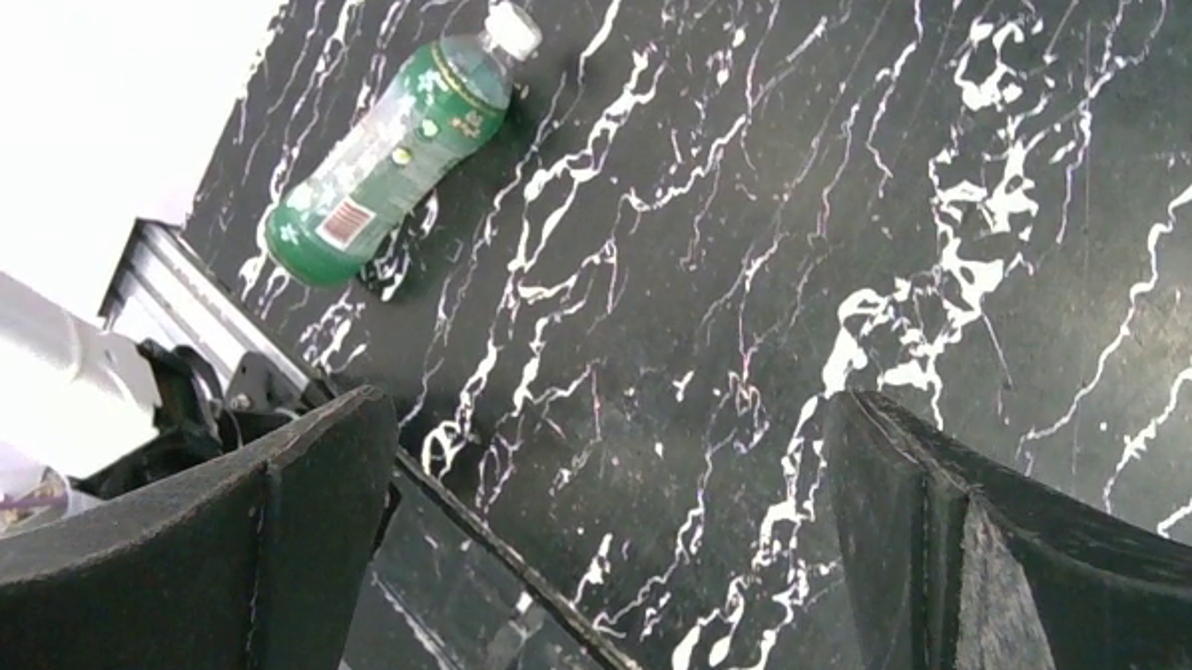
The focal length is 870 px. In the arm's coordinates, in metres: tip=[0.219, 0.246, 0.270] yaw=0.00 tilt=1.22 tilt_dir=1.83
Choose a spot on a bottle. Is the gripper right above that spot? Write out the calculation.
Bottle: at (433, 118)
Spot straight below the gripper: (981, 474)
Error right in the picture ≈ -0.264 m
Error up in the picture ≈ 0.208 m
Picture right, in the arm's axes = (cos(yaw), sin(yaw)) = (cos(0.00), sin(0.00)) = (1.000, 0.000)
Picture up, in the arm's axes = (-sin(yaw), cos(yaw)) = (0.000, 1.000)
Move = error right · picture right + error up · picture up = -0.264 · (1.000, 0.000) + 0.208 · (0.000, 1.000) = (-0.264, 0.208) m
Target = tip + move = (0.219, 0.246) + (-0.264, 0.208) = (-0.045, 0.454) m
Distance to move = √((-0.264)² + 0.208²) = 0.336 m
Lined up (within 0.02 m)? 0.336 ≥ 0.02, so no
